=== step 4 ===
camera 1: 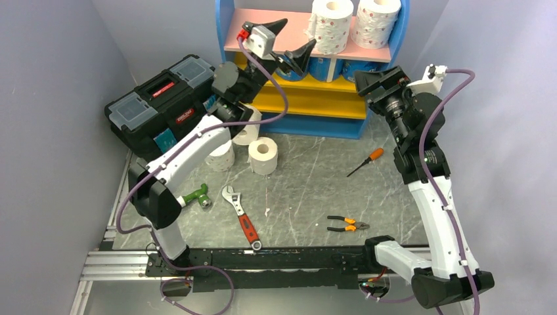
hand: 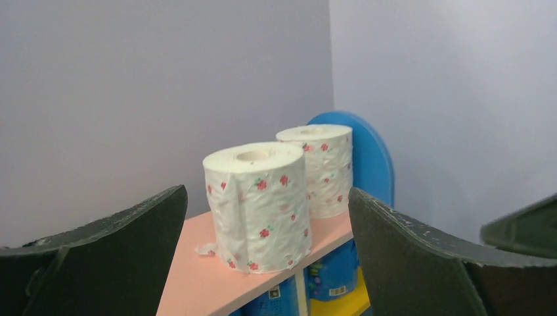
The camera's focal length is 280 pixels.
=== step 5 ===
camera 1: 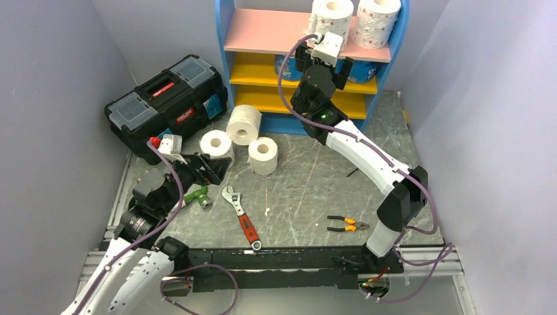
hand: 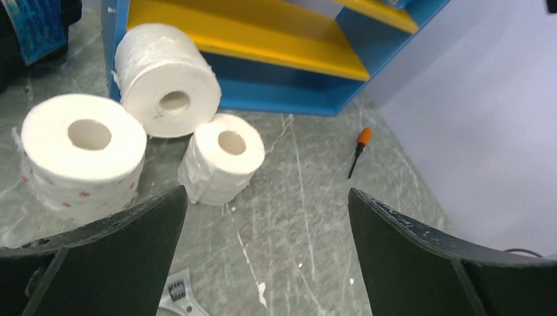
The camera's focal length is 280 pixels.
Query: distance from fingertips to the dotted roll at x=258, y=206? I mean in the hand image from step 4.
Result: About 0.127 meters straight-line.
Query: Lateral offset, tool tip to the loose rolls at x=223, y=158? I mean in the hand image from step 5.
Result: 0.067 meters left, approximately.
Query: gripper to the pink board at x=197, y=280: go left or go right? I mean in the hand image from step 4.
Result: Pretty sure it's left.
